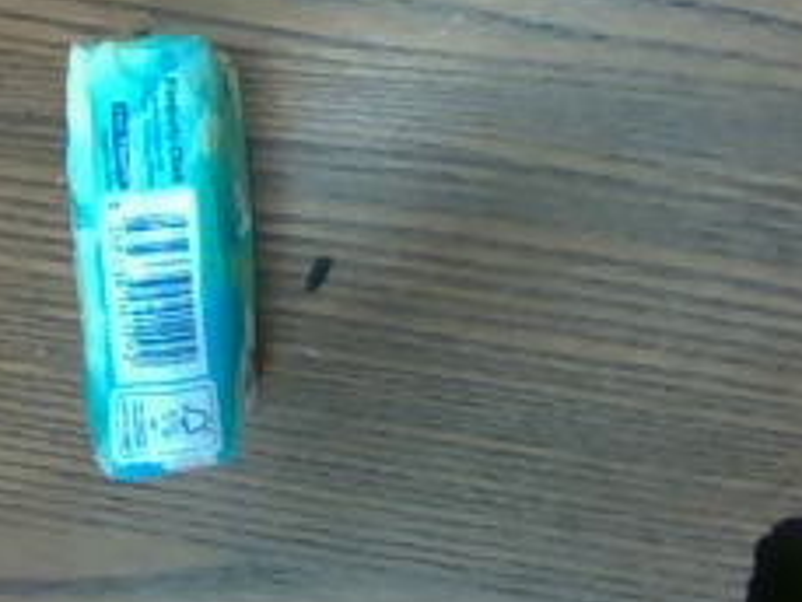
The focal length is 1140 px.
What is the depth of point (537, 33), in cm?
23.4
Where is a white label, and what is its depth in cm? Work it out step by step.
Pixel: (145, 215)
Endpoints: (147, 194), (162, 383)
Apparent size = √((162 - 147)² + (383 - 194)²) = 190 px
Real size ≈ 3.2 cm
Depth = focal length × real size / apparent size = 1140 × 3.2 / 190 = 19.2 cm
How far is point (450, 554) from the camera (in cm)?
23.7
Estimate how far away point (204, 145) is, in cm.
19.4
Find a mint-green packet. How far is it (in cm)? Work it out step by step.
Pixel: (155, 103)
Endpoints: (149, 40), (176, 466)
Apparent size = √((176 - 149)² + (466 - 40)²) = 427 px
Real size ≈ 7.2 cm
Depth = focal length × real size / apparent size = 1140 × 7.2 / 427 = 19.2 cm
